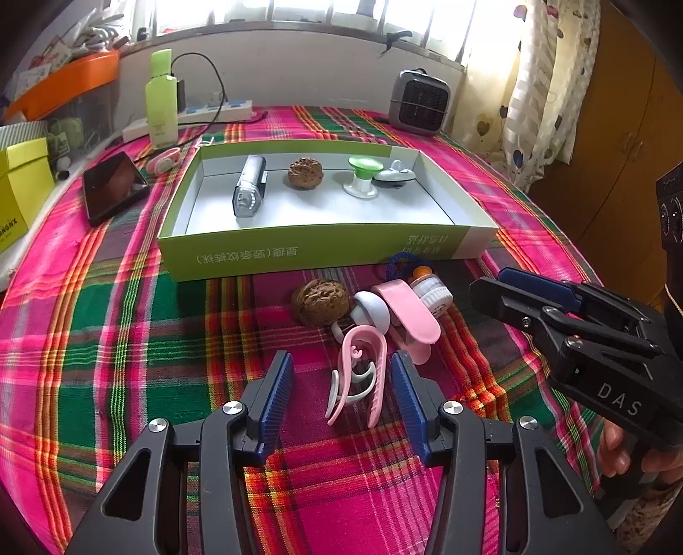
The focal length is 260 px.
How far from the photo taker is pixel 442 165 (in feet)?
1.148

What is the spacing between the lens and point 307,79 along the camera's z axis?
1.592ft

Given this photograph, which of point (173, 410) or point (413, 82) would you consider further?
point (413, 82)

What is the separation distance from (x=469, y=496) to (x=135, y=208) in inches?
11.56

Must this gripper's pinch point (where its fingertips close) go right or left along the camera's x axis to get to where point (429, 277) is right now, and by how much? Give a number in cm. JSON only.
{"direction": "right", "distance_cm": 5.1}

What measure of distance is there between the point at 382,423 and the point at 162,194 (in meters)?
0.267

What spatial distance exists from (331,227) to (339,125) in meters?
0.364

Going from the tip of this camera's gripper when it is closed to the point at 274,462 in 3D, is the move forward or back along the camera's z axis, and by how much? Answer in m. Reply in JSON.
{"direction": "back", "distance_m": 0.035}

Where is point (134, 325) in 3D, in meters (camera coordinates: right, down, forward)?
(-0.124, 0.021, 0.121)

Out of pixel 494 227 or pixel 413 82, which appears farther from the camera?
pixel 413 82

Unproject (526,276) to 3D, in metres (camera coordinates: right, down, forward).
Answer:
(0.112, -0.008, 0.131)

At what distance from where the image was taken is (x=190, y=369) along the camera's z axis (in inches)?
4.53

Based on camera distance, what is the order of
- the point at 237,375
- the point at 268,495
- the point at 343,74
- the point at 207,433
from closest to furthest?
the point at 207,433 → the point at 268,495 → the point at 237,375 → the point at 343,74

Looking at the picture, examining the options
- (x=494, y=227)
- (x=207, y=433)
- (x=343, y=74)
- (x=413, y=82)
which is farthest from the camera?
(x=343, y=74)

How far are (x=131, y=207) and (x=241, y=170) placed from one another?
12.0 cm

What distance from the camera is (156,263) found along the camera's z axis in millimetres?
151

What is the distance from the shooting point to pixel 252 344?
130mm

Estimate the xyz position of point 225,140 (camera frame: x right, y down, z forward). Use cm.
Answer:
(-15.9, -20.6, 29.3)

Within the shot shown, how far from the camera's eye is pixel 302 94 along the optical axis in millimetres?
514

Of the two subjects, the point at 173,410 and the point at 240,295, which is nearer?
the point at 173,410

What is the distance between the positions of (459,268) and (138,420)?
0.239 m

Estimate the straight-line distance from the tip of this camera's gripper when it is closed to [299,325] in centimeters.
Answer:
3.0

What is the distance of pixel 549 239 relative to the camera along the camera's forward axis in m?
0.281

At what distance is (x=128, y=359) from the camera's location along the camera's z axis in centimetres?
10.8

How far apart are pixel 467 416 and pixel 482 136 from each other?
0.848 metres

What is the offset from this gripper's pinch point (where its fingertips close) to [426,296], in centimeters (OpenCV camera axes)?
(4.7, -3.1, 0.8)

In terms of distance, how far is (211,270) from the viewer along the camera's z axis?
144 mm
